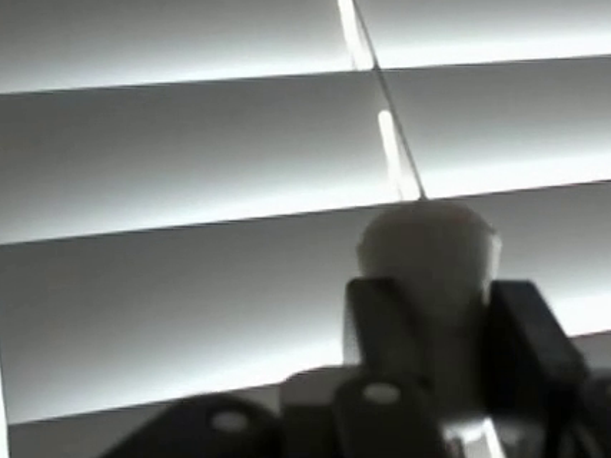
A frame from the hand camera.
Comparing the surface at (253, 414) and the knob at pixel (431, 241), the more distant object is the knob at pixel (431, 241).
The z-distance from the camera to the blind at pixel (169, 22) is 28.8 cm.
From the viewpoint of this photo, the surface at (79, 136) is 26.2 cm away.
